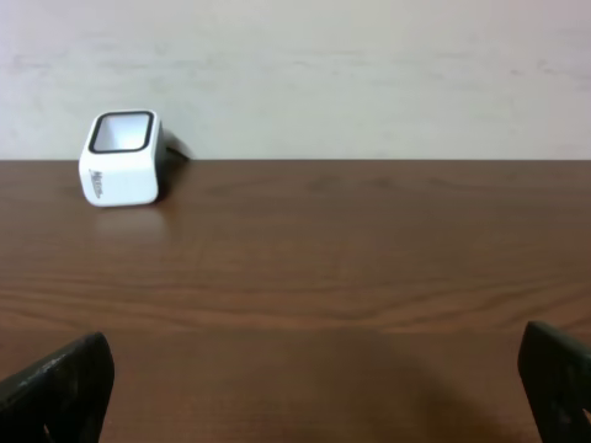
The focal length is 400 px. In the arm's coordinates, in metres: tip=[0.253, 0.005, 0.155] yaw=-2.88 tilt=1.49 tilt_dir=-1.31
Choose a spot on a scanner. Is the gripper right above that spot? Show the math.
Scanner: at (123, 156)
Where the gripper would land: below the picture
Gap right in the picture ≈ -0.219 m
Gap up in the picture ≈ 0.372 m
Picture right, in the arm's axes = (cos(yaw), sin(yaw)) = (cos(-2.88), sin(-2.88)) = (-0.966, -0.259)
Picture up, in the arm's axes = (-sin(yaw), cos(yaw)) = (0.259, -0.966)
Move = gap right * picture right + gap up * picture up = -0.219 * (-0.966, -0.259) + 0.372 * (0.259, -0.966) = (0.308, -0.303) m
Goal = tip + move = (0.253, 0.005) + (0.308, -0.303) = (0.561, -0.298) m
Length of the move = sqrt(0.308^2 + (-0.303)^2) = 0.432 m
Lined up (within 0.02 m)? 0.432 >= 0.02, so no
